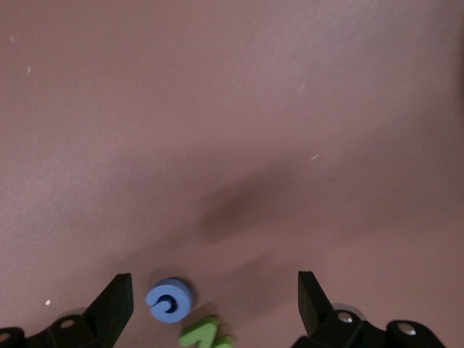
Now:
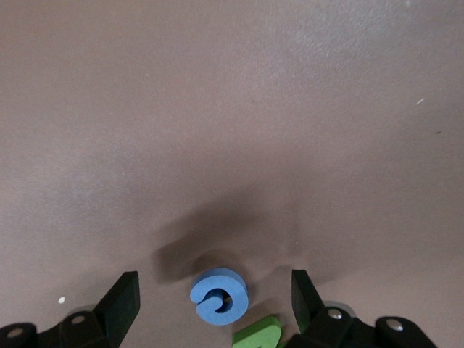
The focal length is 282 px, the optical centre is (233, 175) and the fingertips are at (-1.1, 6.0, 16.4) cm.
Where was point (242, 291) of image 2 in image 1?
[185, 297]
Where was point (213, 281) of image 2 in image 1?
[163, 289]
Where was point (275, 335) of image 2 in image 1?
[211, 331]
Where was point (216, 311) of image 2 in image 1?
[165, 312]
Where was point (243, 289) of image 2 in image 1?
[185, 296]
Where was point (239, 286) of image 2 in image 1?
[183, 293]
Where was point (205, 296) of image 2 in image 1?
[157, 300]
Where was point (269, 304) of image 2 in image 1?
[208, 307]
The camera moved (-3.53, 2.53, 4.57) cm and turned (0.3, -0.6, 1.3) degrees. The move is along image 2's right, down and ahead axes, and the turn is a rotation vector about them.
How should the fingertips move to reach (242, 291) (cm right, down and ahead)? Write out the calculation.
In image 1: (185, 297)
Lens distortion: small
Corrected for the turn = (185, 297) rotated by (-0.3, 0.6, -1.3) degrees = (191, 300)
Disparity in x = 191 − 242 = -51 px
Pixels from centre = 191 − 233 = -42 px
Depth = (focal length × move right − pixels from centre × move ahead) / disparity = (282 × (-3.53) − (-42) × 4.57) / (-51) = (-995.46 − (-191.94)) / (-51) = -803.52 / (-51) = 15.8 cm
Right of the camera = (x − centre x) × depth / focal length = (242 − 233) × 15.8 / 282 = 0.5 cm
Down from the camera = (y − centre y) × depth / focal length = (291 − 175) × 15.8 / 282 = 6.5 cm
Offset = (right, down, depth) − fingertips = (0.5, 6.5, 15.8) − (-1.1, 6.0, 16.4) = (1.6, 0.5, -0.6) cm
Would the fingertips close on that exact spot? yes
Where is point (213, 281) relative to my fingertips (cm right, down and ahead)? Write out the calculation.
In image 1: (163, 289)
Lens distortion: small
Corrected for the turn = (163, 289) rotated by (-0.3, 0.6, -1.3) degrees = (169, 292)
Disparity in x = 169 − 213 = -44 px
Pixels from centre = 169 − 233 = -64 px
Depth = (focal length × move right − pixels from centre × move ahead) / disparity = (282 × (-3.53) − (-64) × 4.57) / (-44) = (-995.46 − (-292.48)) / (-44) = -702.98 / (-44) = 16.0 cm
Right of the camera = (x − centre x) × depth / focal length = (213 − 233) × 16.0 / 282 = -1.1 cm
Down from the camera = (y − centre y) × depth / focal length = (281 − 175) × 16.0 / 282 = 6.0 cm
Offset = (right, down, depth) − fingertips = (-1.1, 6.0, 16.0) − (-1.1, 6.0, 16.4) = (0.0, 0.0, -0.4) cm
Would the fingertips close on that exact spot? yes
